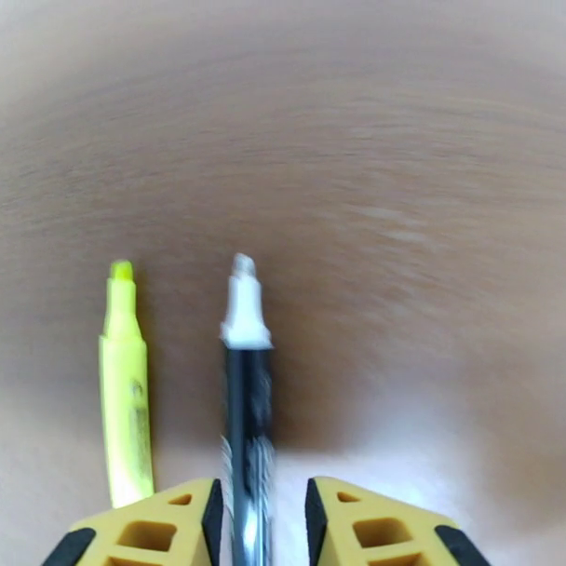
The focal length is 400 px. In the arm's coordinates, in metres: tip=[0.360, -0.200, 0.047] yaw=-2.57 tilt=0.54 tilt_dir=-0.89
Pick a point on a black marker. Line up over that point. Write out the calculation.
Black marker: pixel (247, 391)
Where the gripper would land: (281, 444)
Gap right in the image ≈ -0.010 m
Gap up in the image ≈ 0.021 m
Image right, in the arm's axes = (cos(yaw), sin(yaw)) = (cos(-2.57), sin(-2.57)) = (-0.841, -0.541)
Image up, in the arm's axes = (-sin(yaw), cos(yaw)) = (0.541, -0.841)
Move = gap right × image right + gap up × image up = -0.010 × (-0.841, -0.541) + 0.021 × (0.541, -0.841) = (0.020, -0.012) m
Goal = tip + move = (0.360, -0.200) + (0.020, -0.012) = (0.380, -0.212) m
Distance to move = √(0.020² + (-0.012)²) = 0.023 m
Already lined up (within 0.02 m)? 0.023 ≥ 0.02, so no
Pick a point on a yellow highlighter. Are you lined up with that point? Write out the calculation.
Yellow highlighter: pixel (124, 391)
Where the gripper would land: (281, 444)
Gap right in the image ≈ -0.049 m
Gap up in the image ≈ 0.020 m
Image right, in the arm's axes = (cos(yaw), sin(yaw)) = (cos(-2.57), sin(-2.57)) = (-0.841, -0.541)
Image up, in the arm's axes = (-sin(yaw), cos(yaw)) = (0.541, -0.841)
Move = gap right × image right + gap up × image up = -0.049 × (-0.841, -0.541) + 0.020 × (0.541, -0.841) = (0.052, 0.010) m
Goal = tip + move = (0.360, -0.200) + (0.052, 0.010) = (0.412, -0.190) m
Distance to move = √(0.052² + 0.010²) = 0.053 m
Lined up (within 0.02 m)? 0.053 ≥ 0.02, so no
